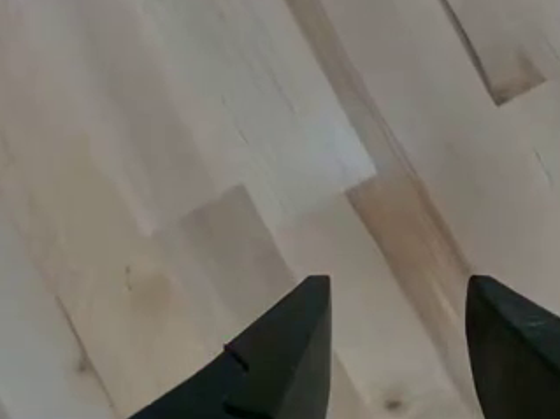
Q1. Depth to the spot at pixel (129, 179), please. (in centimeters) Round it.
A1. 21 centimeters

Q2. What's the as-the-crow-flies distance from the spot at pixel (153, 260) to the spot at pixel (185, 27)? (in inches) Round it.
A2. 3 inches

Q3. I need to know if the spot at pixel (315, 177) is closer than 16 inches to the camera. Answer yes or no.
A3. yes

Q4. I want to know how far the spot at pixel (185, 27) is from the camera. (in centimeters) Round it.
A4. 20 centimeters

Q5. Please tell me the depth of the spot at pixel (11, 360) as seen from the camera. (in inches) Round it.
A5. 9 inches

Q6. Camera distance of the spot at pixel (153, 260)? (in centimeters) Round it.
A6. 21 centimeters

